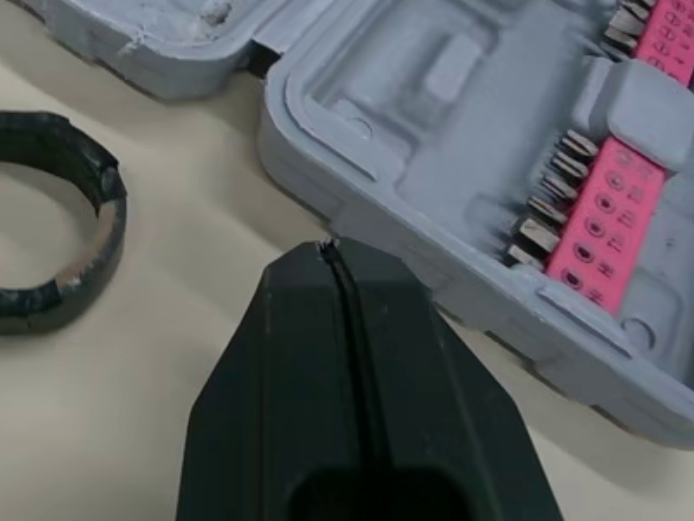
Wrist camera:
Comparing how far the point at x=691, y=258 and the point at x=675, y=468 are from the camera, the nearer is the point at x=675, y=468.
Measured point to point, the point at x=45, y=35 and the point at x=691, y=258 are 0.16 m apart.
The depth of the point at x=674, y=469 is 0.15 m.
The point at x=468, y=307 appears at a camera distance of 0.14 m.
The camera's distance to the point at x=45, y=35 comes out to 0.14 m.
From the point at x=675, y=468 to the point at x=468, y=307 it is 0.05 m.
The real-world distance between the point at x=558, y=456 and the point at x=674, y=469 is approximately 0.03 m.
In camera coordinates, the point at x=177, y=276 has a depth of 0.13 m.
